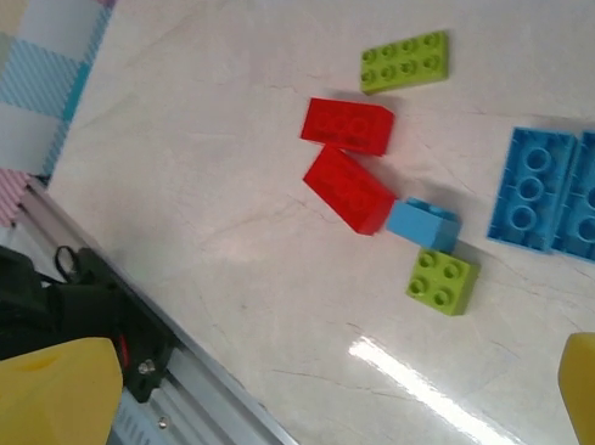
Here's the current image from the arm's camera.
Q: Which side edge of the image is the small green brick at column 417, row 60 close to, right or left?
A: Right
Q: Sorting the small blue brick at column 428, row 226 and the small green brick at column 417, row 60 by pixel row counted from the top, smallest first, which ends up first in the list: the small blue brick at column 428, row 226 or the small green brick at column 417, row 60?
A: The small green brick
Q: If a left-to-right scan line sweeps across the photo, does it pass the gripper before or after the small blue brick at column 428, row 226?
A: Before
